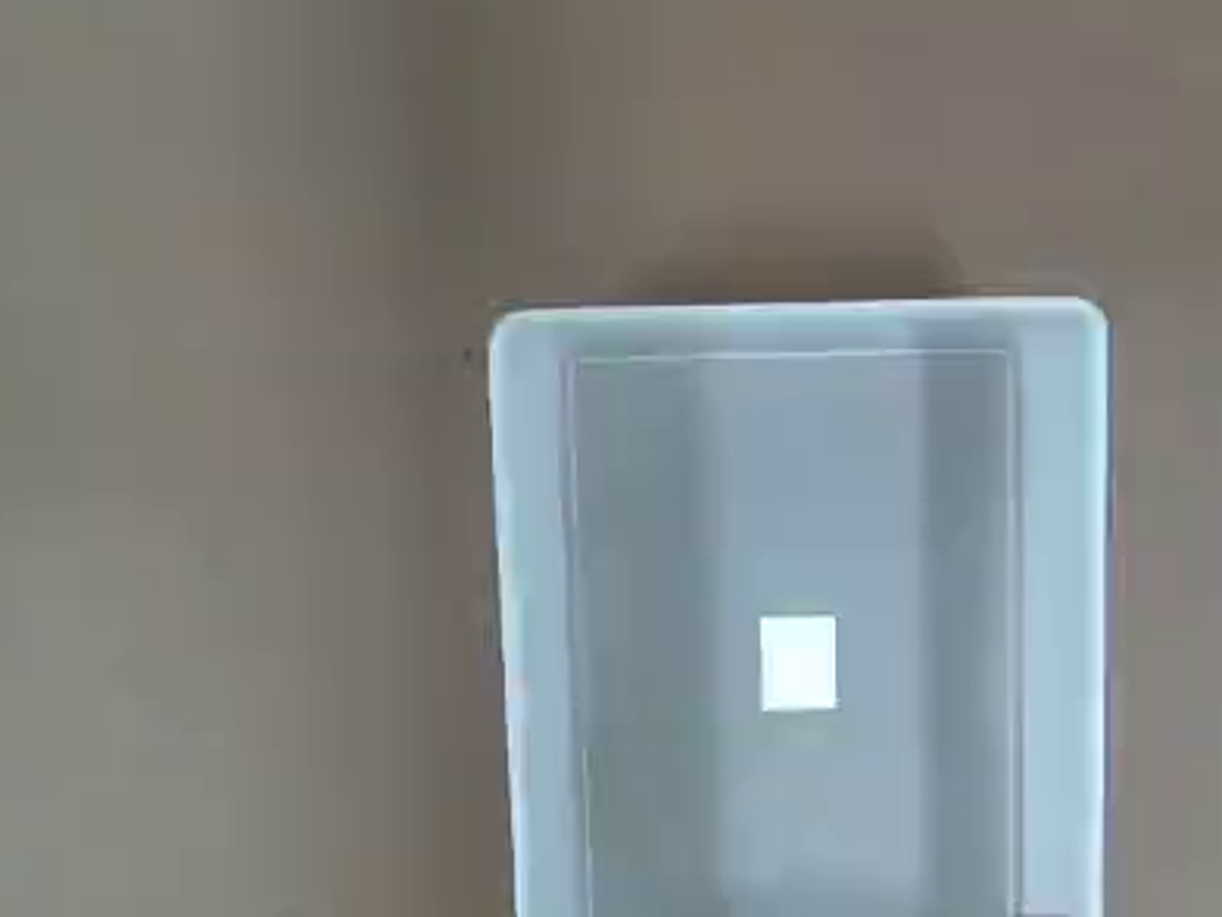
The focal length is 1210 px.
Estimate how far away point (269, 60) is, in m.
0.556
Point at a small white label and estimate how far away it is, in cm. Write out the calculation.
Pixel: (799, 662)
Edges: (798, 616), (798, 709)
Size in pixels = 709 − 616 = 93 px
Physical size ≈ 4.5 cm
Distance = focal length × physical size / size in pixels = 1210 × 4.5 / 93 = 58.5 cm
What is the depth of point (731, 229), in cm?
55.9
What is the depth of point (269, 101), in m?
0.558
